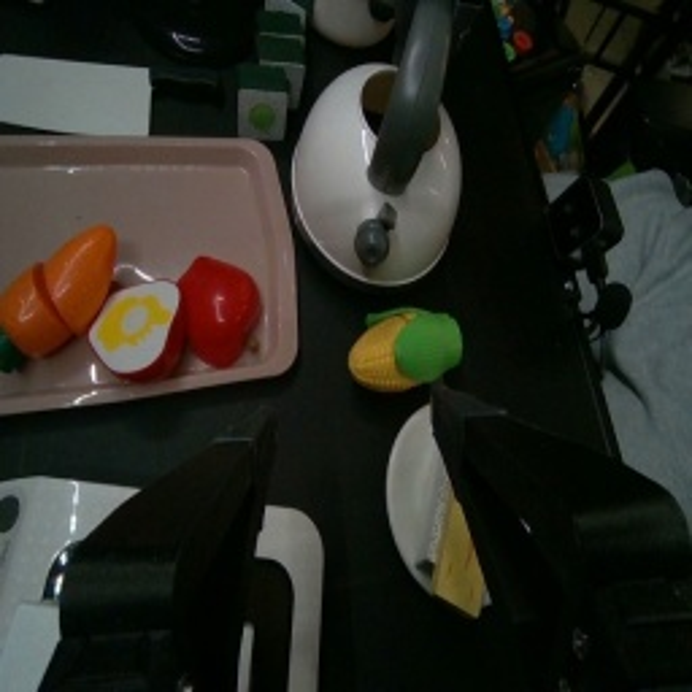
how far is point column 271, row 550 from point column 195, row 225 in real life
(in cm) 16.4cm.
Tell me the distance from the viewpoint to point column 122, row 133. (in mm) 292mm.
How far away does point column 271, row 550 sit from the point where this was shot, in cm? 22.7cm.
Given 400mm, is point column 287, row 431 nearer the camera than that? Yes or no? Yes.
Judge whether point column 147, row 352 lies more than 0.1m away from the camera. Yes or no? Yes.
